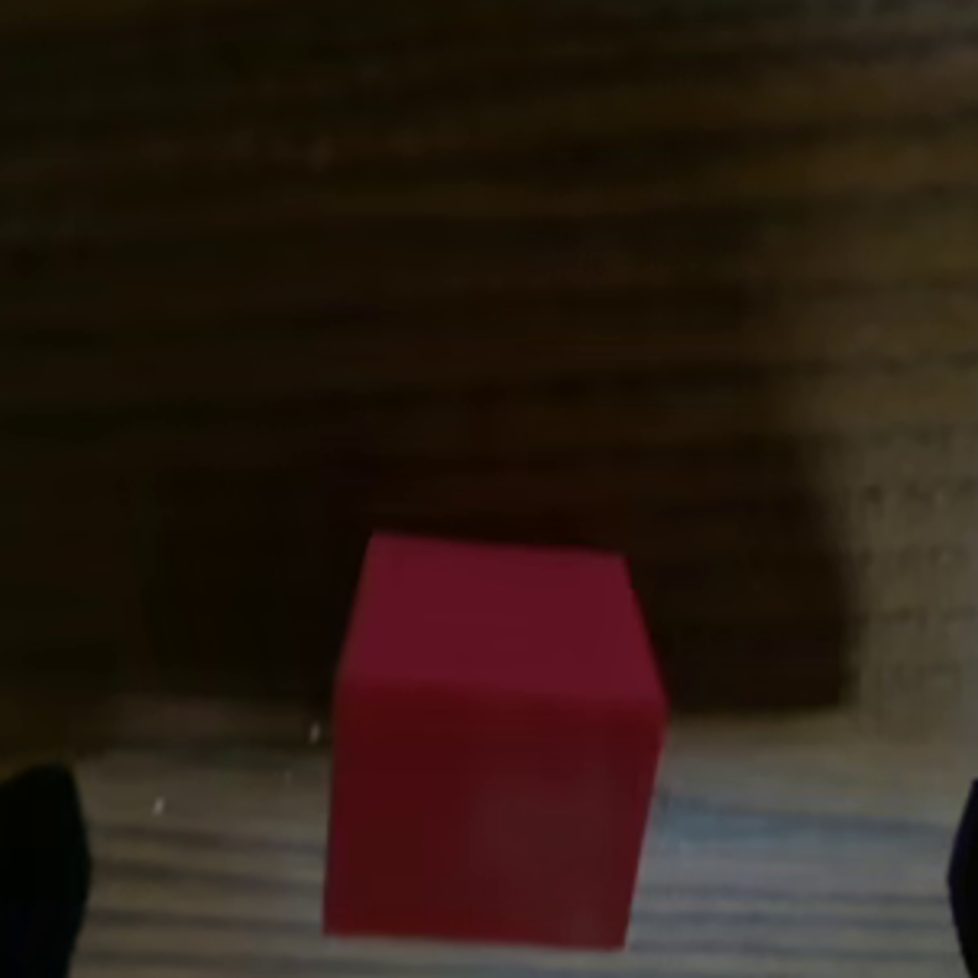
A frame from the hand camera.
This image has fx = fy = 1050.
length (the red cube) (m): 0.036
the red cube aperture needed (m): 0.025
